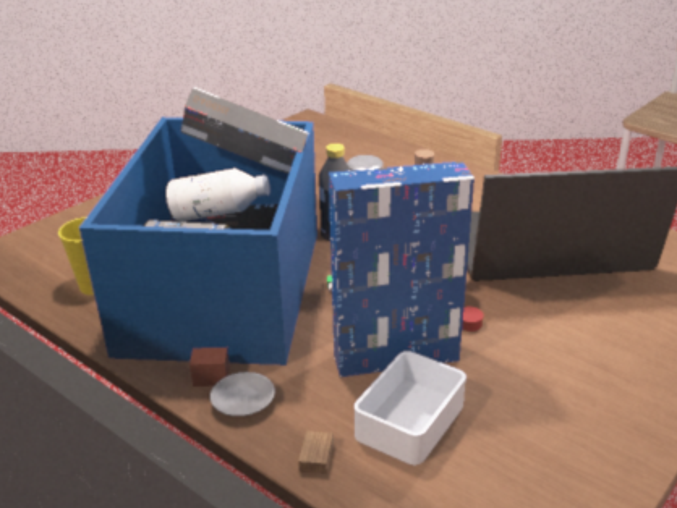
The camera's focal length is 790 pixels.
> camera to the block at (209, 366) distance pls
No need to be exact. Reply in plain English.
1.11 m from the camera.
> How far away from the viewer does pixel (306, 227) sit? No need to be exact. Reply in plain English.
Estimated at 1.33 m.
> How far is the bowl at (242, 393) from where the picture was taken? No need to be exact. Reply in plain English.
Looks like 1.10 m.
